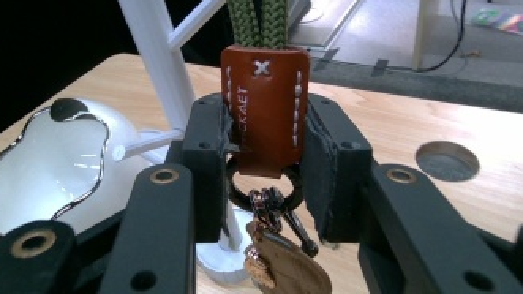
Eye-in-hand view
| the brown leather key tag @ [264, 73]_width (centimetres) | 1.9 |
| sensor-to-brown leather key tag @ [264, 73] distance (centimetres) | 8.3 |
